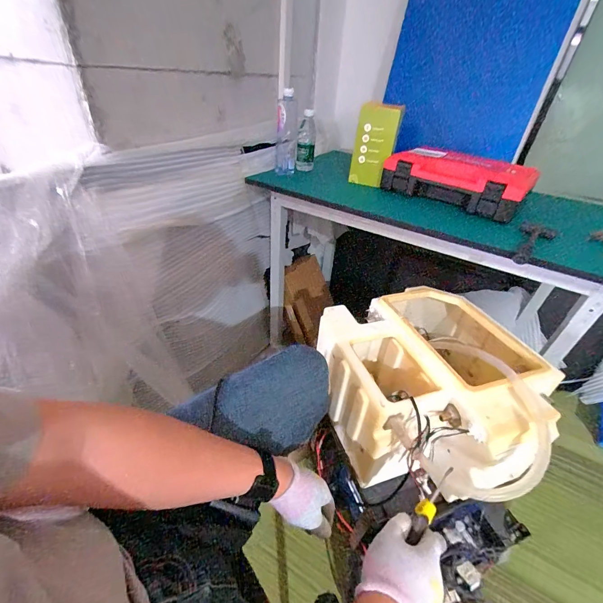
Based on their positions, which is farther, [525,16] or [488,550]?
[525,16]

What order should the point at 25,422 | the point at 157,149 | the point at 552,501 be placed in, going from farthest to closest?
1. the point at 552,501
2. the point at 157,149
3. the point at 25,422

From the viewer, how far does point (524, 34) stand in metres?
0.979

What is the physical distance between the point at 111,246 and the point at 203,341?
38.1cm

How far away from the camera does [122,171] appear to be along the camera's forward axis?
65.7cm

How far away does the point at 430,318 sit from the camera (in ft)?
2.876

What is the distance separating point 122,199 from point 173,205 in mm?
128

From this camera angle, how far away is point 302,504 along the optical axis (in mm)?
406

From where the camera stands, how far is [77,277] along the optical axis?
62.9cm

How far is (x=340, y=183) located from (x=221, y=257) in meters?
0.450

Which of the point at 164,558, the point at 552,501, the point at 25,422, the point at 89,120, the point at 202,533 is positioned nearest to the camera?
the point at 25,422

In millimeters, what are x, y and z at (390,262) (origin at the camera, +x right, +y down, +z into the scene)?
(417, -185, 1482)

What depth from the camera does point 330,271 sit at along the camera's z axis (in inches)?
61.31

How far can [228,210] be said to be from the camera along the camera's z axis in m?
0.945

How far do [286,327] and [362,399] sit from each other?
0.823 m

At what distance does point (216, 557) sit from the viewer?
344 millimetres

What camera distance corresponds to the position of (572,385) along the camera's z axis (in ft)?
4.201

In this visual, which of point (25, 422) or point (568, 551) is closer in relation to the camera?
point (25, 422)

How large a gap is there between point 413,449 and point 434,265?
40.94 inches

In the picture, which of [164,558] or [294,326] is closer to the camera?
[164,558]

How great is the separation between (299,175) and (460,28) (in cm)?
67.9

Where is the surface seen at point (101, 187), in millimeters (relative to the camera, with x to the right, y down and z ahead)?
(-397, -226, 627)

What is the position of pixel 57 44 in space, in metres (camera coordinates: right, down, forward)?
(-0.424, -0.446, 0.549)
